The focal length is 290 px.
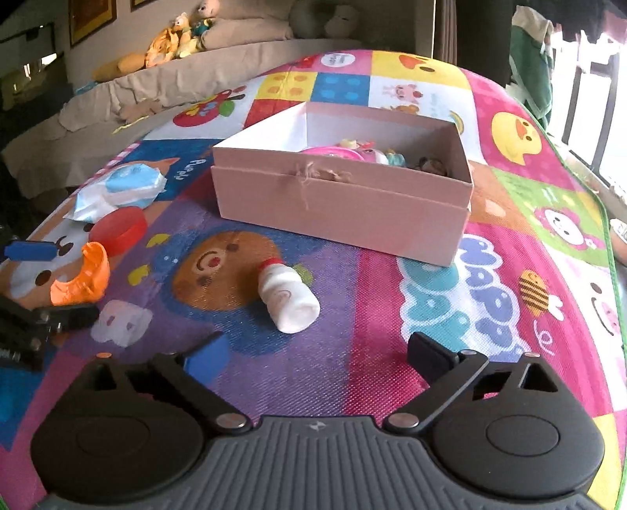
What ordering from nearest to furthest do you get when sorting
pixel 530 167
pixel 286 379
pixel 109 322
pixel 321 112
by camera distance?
1. pixel 286 379
2. pixel 109 322
3. pixel 321 112
4. pixel 530 167

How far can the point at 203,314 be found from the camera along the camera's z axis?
0.17 m

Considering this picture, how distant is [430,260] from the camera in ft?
0.66

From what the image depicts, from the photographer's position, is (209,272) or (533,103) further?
(533,103)

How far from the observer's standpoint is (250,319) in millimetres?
170

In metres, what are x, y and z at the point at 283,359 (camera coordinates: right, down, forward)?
(-0.018, 0.050, 0.150)

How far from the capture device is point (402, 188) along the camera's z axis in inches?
6.91

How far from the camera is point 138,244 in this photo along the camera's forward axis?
0.746 ft

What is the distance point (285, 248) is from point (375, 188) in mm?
81

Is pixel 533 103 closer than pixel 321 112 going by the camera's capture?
No

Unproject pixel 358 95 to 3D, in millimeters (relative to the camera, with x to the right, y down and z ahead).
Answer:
(72, -293, 441)

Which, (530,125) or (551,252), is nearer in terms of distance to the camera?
(551,252)

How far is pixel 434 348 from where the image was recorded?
4.29 inches

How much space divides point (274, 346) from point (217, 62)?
1.42 metres

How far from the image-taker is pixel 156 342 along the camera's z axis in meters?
0.15

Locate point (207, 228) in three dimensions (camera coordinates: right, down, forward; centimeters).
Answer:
(-9.5, -3.2, 24.1)

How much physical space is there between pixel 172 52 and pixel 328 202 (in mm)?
1696

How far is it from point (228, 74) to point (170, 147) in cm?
98.0

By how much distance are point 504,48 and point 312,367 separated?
4.080 feet

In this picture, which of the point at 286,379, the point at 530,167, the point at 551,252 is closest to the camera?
the point at 286,379

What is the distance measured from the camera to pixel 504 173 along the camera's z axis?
37.0 cm

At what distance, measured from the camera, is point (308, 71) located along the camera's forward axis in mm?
473

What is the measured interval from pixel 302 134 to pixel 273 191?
0.593 feet
